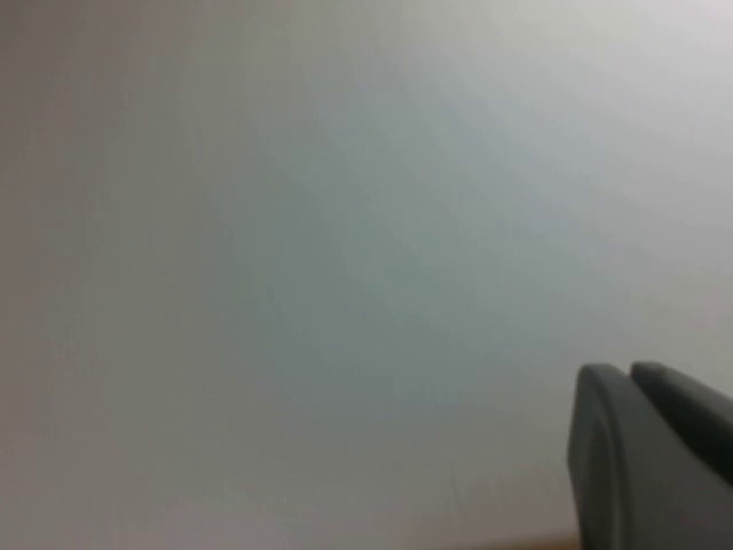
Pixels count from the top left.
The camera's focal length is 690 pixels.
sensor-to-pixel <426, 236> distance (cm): 73.8
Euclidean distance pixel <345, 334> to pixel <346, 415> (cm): 8.4
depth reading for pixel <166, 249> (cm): 77.0
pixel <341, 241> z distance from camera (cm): 74.8
